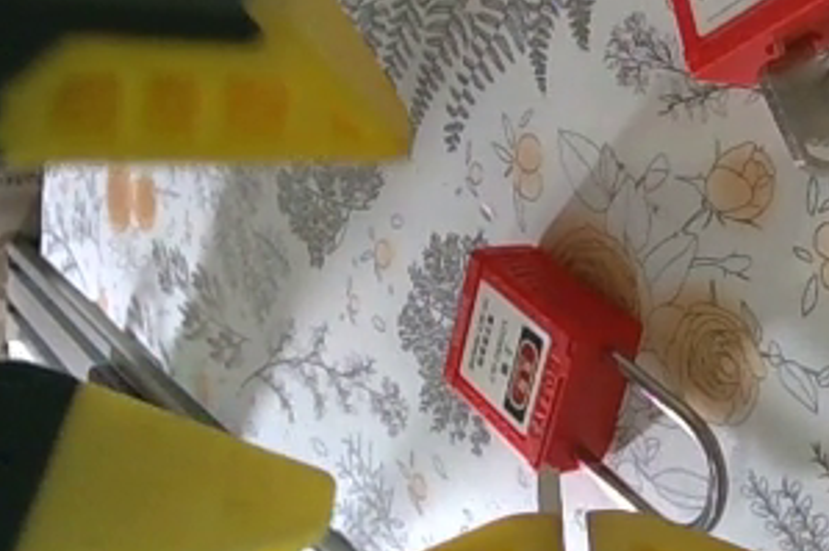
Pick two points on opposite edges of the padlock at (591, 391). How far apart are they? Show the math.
Real size: about 4.0 cm
Opposite edges: (536, 467), (638, 329)
Apparent size = sqrt((638 - 536)^2 + (467 - 329)^2) = 172 px
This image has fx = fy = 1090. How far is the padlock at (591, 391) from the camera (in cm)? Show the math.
Distance = focal length * real size / apparent size = 1090 * 4.0 / 172 = 25.3 cm
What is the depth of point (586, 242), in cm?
26.6
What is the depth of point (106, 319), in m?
0.561
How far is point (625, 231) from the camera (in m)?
0.256
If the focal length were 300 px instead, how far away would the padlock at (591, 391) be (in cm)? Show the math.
Distance = focal length * real size / apparent size = 300 * 4.0 / 172 = 7.0 cm
